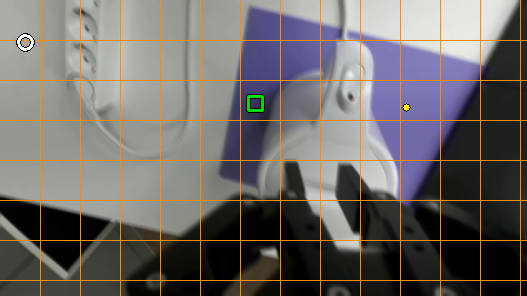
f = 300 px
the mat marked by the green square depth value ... 427 mm
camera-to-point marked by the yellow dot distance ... 394 mm
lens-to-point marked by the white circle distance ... 437 mm
